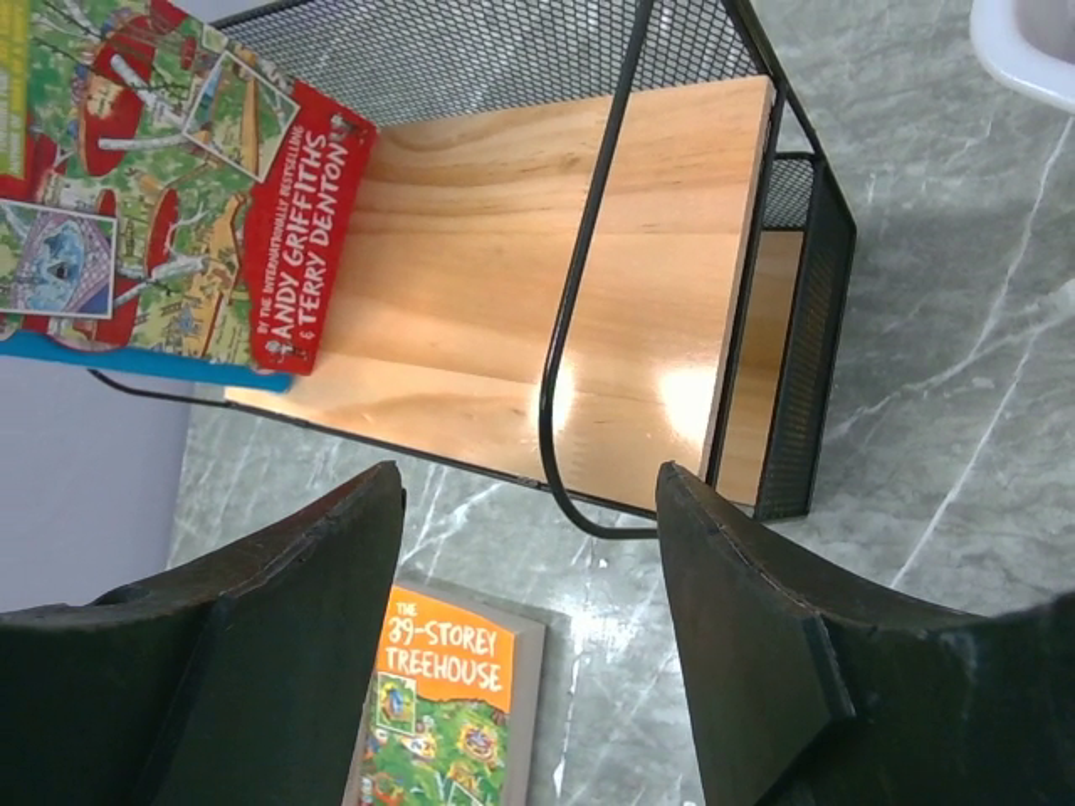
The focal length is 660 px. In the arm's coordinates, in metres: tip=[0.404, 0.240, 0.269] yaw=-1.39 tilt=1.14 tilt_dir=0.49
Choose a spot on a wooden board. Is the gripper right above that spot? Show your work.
Wooden board: at (467, 210)
Where the gripper would land: (570, 484)
Offset right in the image ≈ -0.091 m
Offset up in the image ≈ 0.122 m
Image right, in the arm's axes = (cos(yaw), sin(yaw)) = (cos(-1.39), sin(-1.39)) = (0.180, -0.984)
Image up, in the arm's axes = (-sin(yaw), cos(yaw)) = (0.984, 0.180)
Move = offset right × image right + offset up × image up = -0.091 × (0.180, -0.984) + 0.122 × (0.984, 0.180) = (0.104, 0.112) m
New position = tip + move = (0.404, 0.240) + (0.104, 0.112) = (0.508, 0.352) m
Distance to move = √(0.104² + 0.112²) = 0.153 m
Lined up (within 0.02 m)? 0.153 ≥ 0.02, so no
